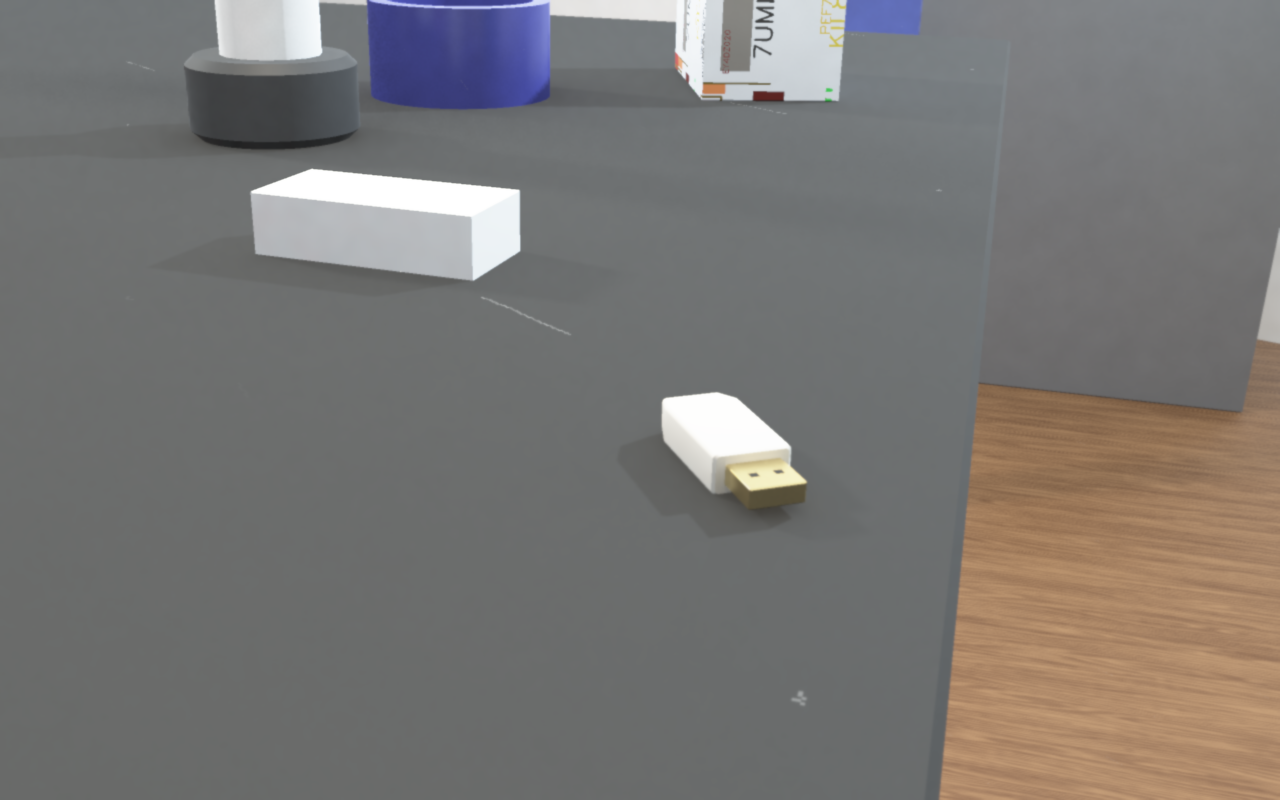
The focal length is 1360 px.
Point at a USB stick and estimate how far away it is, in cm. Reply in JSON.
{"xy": [731, 450], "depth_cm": 26.6}
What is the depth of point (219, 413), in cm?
30.0
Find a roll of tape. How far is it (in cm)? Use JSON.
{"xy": [459, 52], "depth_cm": 65.8}
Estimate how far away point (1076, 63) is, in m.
2.66
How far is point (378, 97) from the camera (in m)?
0.69
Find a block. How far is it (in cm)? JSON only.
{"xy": [387, 223], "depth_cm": 40.1}
